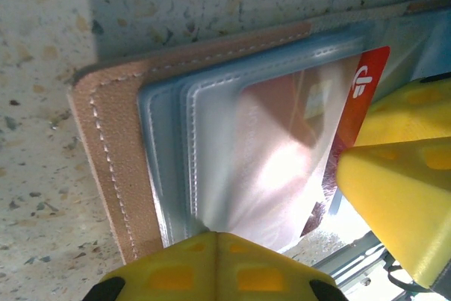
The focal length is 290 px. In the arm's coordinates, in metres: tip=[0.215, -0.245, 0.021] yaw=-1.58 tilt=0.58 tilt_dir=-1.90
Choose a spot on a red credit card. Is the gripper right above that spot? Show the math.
Red credit card: pixel (372, 82)
Going straight down, the gripper lands at: (197, 220)
Error right in the picture ≈ 0.063 m
Error up in the picture ≈ 0.042 m
Picture right, in the arm's axes = (cos(yaw), sin(yaw)) = (cos(-1.58), sin(-1.58)) = (-0.009, -1.000)
Picture up, in the arm's axes = (-sin(yaw), cos(yaw)) = (1.000, -0.009)
Move = error right × picture right + error up × picture up = 0.063 × (-0.009, -1.000) + 0.042 × (1.000, -0.009) = (0.041, -0.063) m
Target = tip + move = (0.215, -0.245) + (0.041, -0.063) = (0.256, -0.308) m
Distance to move = √(0.041² + (-0.063)²) = 0.075 m
Lined up (within 0.02 m)? 0.075 ≥ 0.02, so no
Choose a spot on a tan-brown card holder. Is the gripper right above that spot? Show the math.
Tan-brown card holder: pixel (115, 157)
Going straight down, the gripper lands at: (197, 220)
Error right in the picture ≈ -0.021 m
Error up in the picture ≈ 0.042 m
Picture right, in the arm's axes = (cos(yaw), sin(yaw)) = (cos(-1.58), sin(-1.58)) = (-0.009, -1.000)
Picture up, in the arm's axes = (-sin(yaw), cos(yaw)) = (1.000, -0.009)
Move = error right × picture right + error up × picture up = -0.021 × (-0.009, -1.000) + 0.042 × (1.000, -0.009) = (0.042, 0.021) m
Target = tip + move = (0.215, -0.245) + (0.042, 0.021) = (0.257, -0.224) m
Distance to move = √(0.042² + 0.021²) = 0.047 m
Lined up (within 0.02 m)? 0.047 ≥ 0.02, so no
